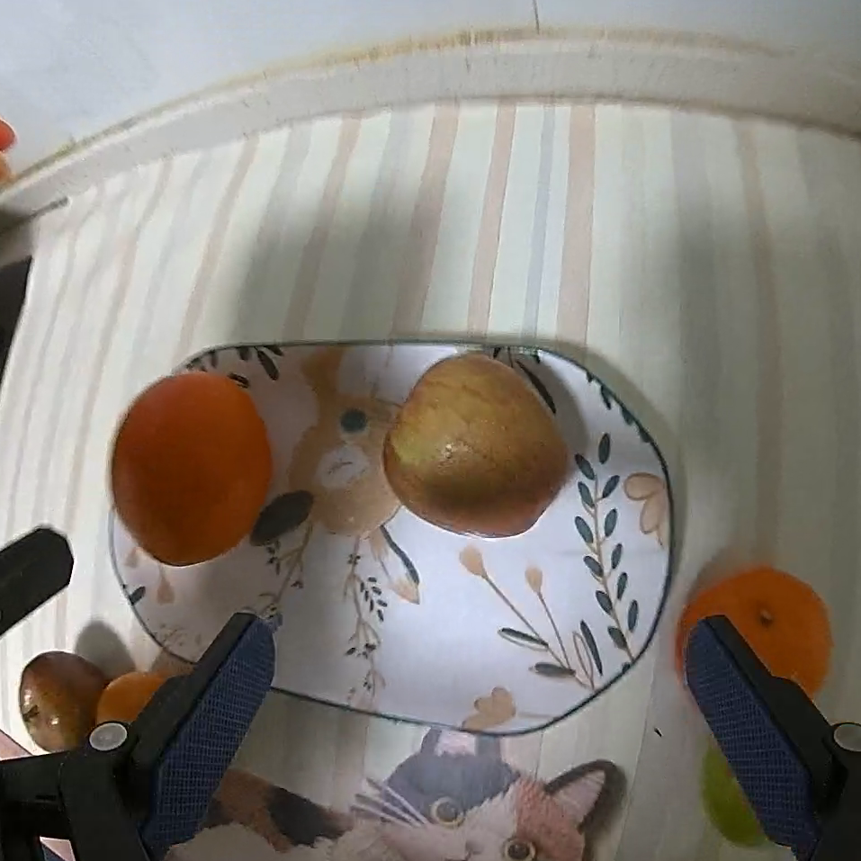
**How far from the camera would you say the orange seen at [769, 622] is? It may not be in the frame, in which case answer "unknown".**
170 mm.

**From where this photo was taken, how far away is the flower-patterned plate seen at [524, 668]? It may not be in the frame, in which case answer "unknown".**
220 mm.

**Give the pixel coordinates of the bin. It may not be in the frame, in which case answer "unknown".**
unknown

